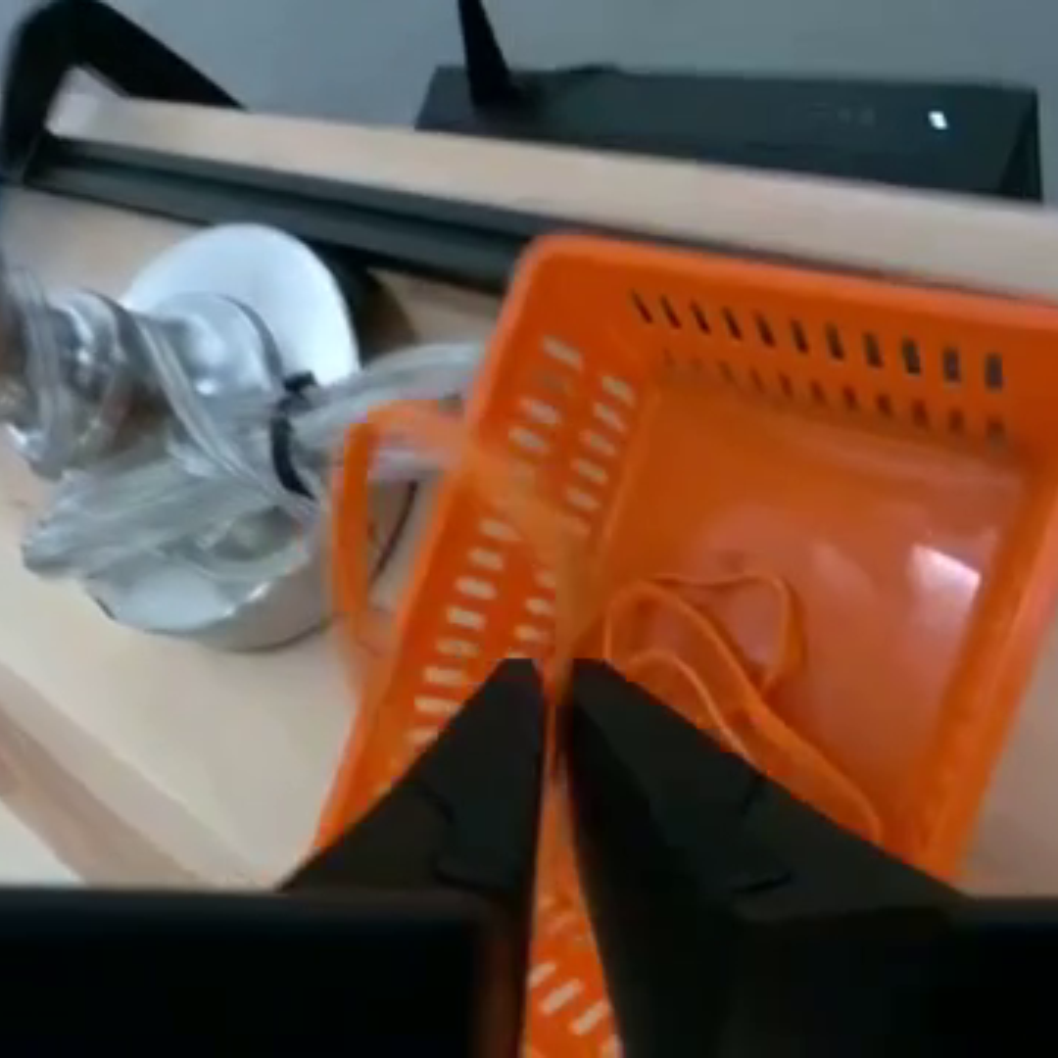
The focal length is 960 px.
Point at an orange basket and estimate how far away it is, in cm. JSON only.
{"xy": [803, 442], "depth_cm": 21.8}
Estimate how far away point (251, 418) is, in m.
0.24
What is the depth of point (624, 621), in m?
0.23
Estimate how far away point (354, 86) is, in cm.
159.9
